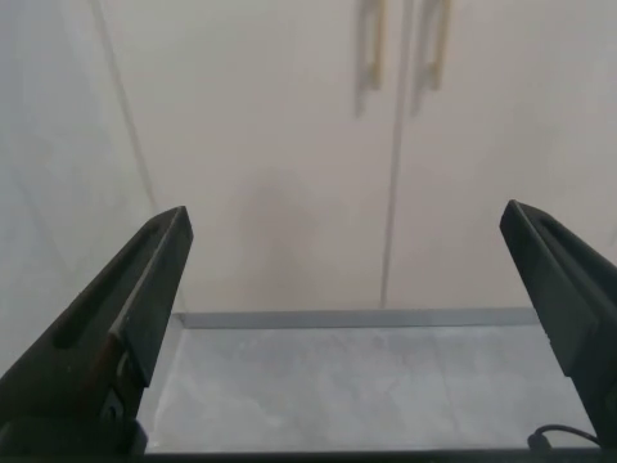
Operator: What distance separates point (527, 50) from the camera? Answer in mm. Tell me briefly.
Robot: Somewhere near 556 millimetres.
Operator: farther from camera: point (277, 311) than point (531, 156)? Reply YES or NO.
Robot: YES
Operator: So how far away from us is point (532, 145) in this picture? Answer in mm. Tell me briefly.
Robot: 635 millimetres or so.
Operator: Are the camera and point (292, 31) more than 1000 millimetres apart? Reply YES or NO.
Robot: NO
Operator: Could you check if point (528, 383) is closer to the camera than 500 millimetres? Reply YES or NO.
Robot: NO
Operator: What's the distance from my viewpoint to point (507, 172)? Answer in mm. Tell me briefly.
Robot: Roughly 664 millimetres.
Operator: Not the pixel distance, the real one: how far is point (292, 31) from point (527, 50)? Answer in mm. Tell me briefly.
Robot: Best guess: 316 millimetres.
Operator: Report the point-to-point distance between point (532, 145) and point (528, 383). Answer in mm. Tell me briefly.
Robot: 484 millimetres
